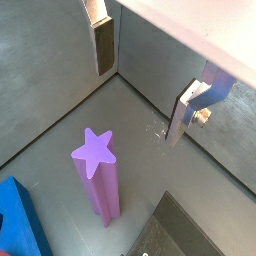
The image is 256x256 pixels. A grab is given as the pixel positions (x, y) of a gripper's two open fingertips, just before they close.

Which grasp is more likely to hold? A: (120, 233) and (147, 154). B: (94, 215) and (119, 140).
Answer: B

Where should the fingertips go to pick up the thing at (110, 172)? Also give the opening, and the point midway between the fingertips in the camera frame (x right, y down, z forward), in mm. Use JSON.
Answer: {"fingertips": [[69, 179], [125, 156]], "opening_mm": 64, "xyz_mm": [-30, 32, 174]}

